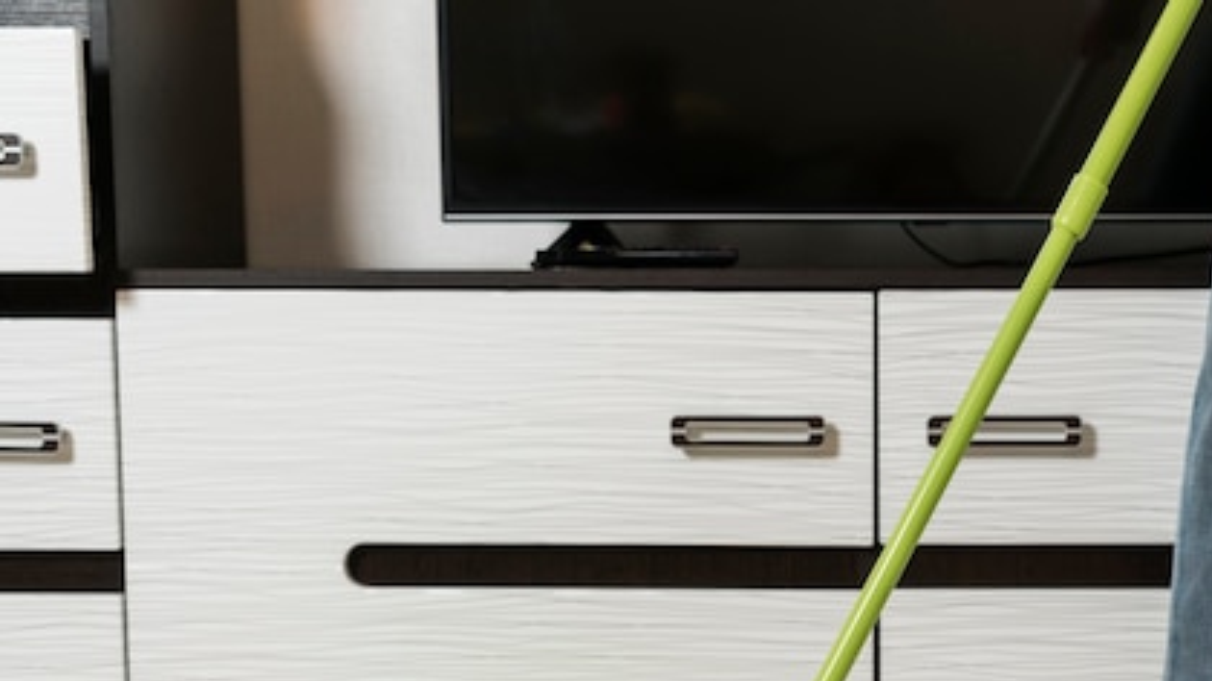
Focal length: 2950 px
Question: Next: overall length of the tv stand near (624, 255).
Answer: ~0.8 ft

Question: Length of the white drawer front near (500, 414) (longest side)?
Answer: ~2.6 ft

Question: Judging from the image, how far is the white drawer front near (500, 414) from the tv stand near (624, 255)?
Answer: ~0.8 ft

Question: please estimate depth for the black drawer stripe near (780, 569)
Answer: ~10.6 ft

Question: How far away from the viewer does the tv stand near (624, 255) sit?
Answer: ~10.9 ft

